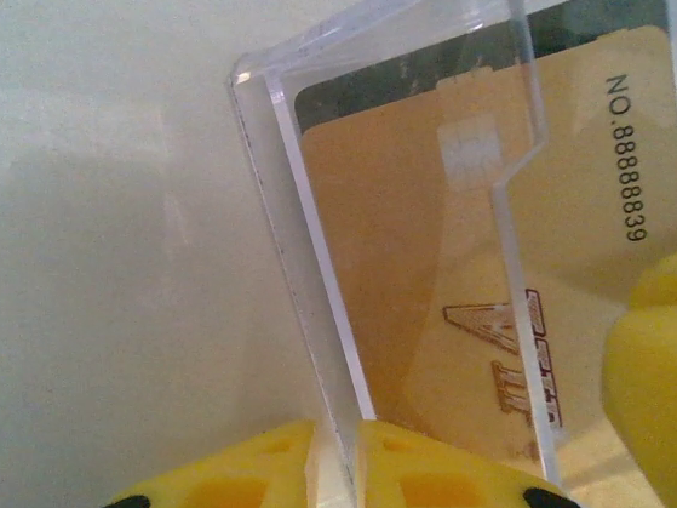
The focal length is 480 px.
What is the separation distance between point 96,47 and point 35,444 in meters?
0.062

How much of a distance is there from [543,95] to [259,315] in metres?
0.061

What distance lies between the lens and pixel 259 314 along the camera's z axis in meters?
0.088

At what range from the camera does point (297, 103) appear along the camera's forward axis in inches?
3.22

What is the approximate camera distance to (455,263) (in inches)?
3.21

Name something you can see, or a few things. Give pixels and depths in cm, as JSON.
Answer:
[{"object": "tan card", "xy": [413, 255], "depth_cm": 8.2}]

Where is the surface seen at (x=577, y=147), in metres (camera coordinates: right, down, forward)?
(0.039, -0.018, 0.079)

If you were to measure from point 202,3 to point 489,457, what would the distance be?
0.095m

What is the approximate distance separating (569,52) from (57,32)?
7.9cm

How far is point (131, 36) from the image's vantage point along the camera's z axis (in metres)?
0.076

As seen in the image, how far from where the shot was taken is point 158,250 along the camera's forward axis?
0.079m

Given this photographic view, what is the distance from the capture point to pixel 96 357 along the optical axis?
7.5 centimetres

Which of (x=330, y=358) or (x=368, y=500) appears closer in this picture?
(x=368, y=500)

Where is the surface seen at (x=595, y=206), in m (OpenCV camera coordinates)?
(0.043, -0.008, 0.080)

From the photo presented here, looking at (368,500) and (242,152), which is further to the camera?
(242,152)

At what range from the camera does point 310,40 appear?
0.089 m

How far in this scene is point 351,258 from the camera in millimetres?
84
